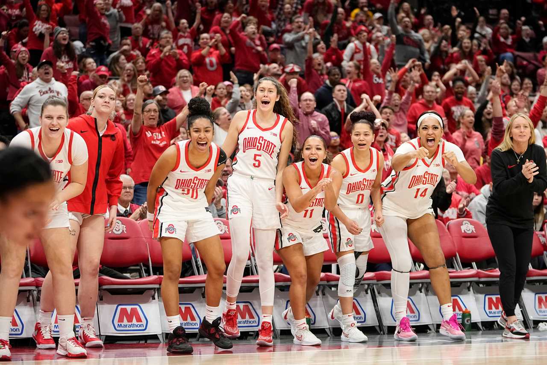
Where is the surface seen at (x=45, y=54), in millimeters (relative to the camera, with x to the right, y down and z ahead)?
(-3763, -2105, 22500)

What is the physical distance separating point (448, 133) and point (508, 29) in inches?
523

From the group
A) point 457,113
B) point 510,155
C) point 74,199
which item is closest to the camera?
point 74,199

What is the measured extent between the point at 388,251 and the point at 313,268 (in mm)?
1210

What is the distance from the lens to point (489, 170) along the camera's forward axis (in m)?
20.3

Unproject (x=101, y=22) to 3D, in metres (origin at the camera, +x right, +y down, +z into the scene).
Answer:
(-3.33, -3.08, 26.37)

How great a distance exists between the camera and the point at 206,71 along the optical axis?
1001 inches

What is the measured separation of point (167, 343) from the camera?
44.1ft

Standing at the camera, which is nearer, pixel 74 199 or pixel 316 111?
pixel 74 199

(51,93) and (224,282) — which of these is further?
(51,93)

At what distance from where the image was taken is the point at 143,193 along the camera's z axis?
17781mm

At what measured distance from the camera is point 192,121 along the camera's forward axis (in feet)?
39.5

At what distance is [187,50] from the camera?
27.4 meters

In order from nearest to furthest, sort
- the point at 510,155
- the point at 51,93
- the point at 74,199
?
1. the point at 74,199
2. the point at 510,155
3. the point at 51,93

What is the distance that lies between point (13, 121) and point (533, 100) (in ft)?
45.0

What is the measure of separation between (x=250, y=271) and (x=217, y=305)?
3.37m

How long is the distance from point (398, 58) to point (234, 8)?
4261 mm

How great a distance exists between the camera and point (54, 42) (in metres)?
22.4

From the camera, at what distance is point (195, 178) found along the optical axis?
12.1 metres

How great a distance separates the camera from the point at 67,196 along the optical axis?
11.0 m

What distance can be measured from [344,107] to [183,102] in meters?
2.63

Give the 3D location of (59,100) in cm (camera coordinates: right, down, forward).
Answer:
(-174, -67, 1112)

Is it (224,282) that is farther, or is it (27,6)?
(27,6)
